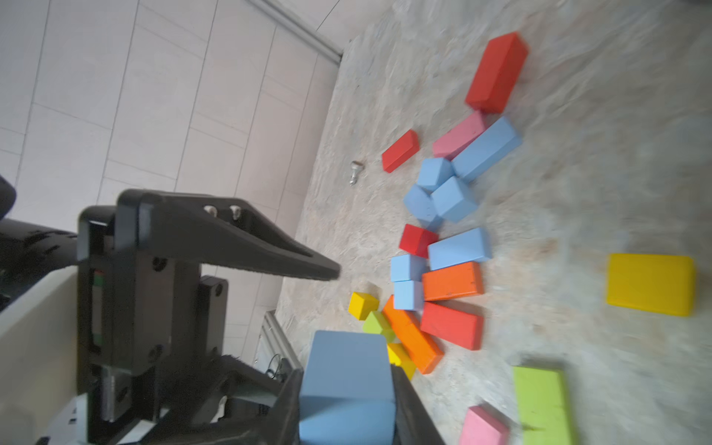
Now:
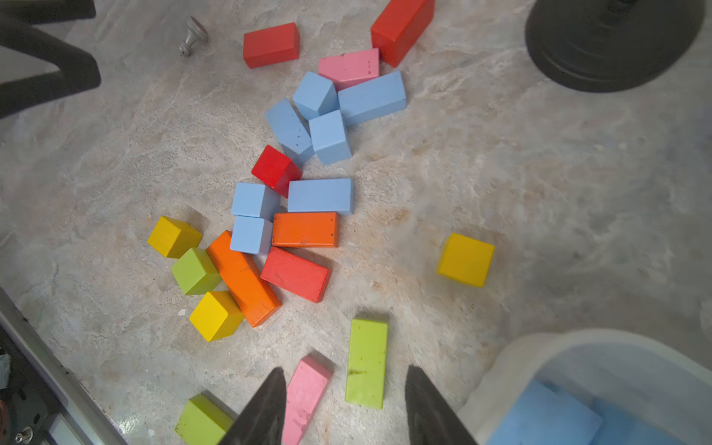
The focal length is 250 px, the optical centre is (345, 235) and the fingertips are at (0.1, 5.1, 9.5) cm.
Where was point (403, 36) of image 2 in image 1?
[497, 87]
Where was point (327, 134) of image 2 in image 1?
[447, 199]
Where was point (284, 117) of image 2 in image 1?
[415, 197]
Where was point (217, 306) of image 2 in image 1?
[394, 356]
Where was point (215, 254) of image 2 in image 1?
[387, 314]
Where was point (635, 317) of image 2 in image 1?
out of view
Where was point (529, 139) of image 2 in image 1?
out of view
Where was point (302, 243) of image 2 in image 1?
[448, 295]
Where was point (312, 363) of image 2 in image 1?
[483, 415]
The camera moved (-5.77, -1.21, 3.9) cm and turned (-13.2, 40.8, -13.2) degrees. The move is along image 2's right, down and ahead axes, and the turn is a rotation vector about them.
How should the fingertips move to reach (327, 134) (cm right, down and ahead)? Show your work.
Same point in image 1: (447, 199)
Lens distortion: small
Without the rotation = (447, 199) rotated by (13.2, -40.8, 13.2) degrees = (275, 141)
Parallax in x = 275 - 327 = -52 px
Pixels from centre = 275 - 345 = -70 px
Depth = (focal length · move right - pixels from centre · move ahead) / parallax = (250 · (-5.77) - (-70) · 3.9) / (-52) = (-1442.5 - (-273)) / (-52) = -1169.5 / (-52) = 22.5 cm
Right of the camera ≈ -1.6 cm
Down from the camera ≈ -8.5 cm
From the fingertips = (right, down, depth) - fingertips = (-1.6, -8.5, 22.5) - (0.1, 5.1, 9.5) = (-1.7, -13.6, 13.0) cm
Between the fingers? no
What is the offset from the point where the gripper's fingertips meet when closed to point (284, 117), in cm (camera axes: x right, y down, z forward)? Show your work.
Same point in image 1: (415, 197)
Lens distortion: small
Without the rotation = (415, 197) rotated by (13.2, -40.8, 13.2) degrees = (243, 126)
Parallax in x = 243 - 284 = -41 px
Pixels from centre = 243 - 345 = -102 px
Depth = (focal length · move right - pixels from centre · move ahead) / parallax = (250 · (-5.77) - (-102) · 3.9) / (-41) = (-1442.5 - (-397.8)) / (-41) = -1044.7 / (-41) = 25.5 cm
Right of the camera ≈ -6.2 cm
Down from the camera ≈ -11.2 cm
From the fingertips = (right, down, depth) - fingertips = (-6.2, -11.2, 25.5) - (0.1, 5.1, 9.5) = (-6.3, -16.3, 16.0) cm
Between the fingers? no
